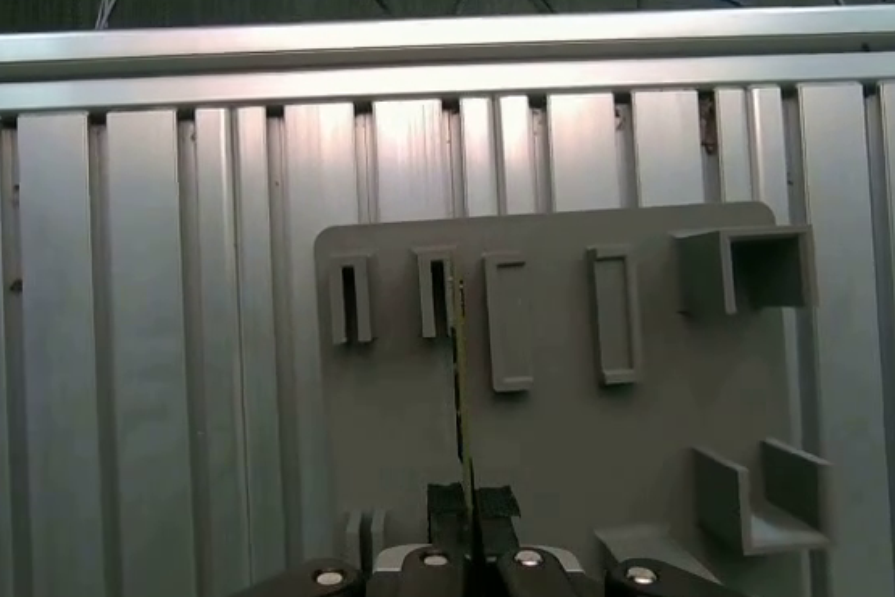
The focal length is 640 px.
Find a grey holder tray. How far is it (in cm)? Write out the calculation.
Position in the image: (626, 405)
Endpoints: (327, 418), (786, 393)
Size in the image = sqrt((786 - 327)^2 + (418 - 393)^2) = 460 px
Real size ≈ 20.4 cm
Distance from the camera = focal length * real size / size in the image = 640 * 20.4 / 460 = 28.4 cm
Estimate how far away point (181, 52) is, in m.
0.28
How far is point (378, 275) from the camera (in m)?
0.28
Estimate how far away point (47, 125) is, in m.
0.28
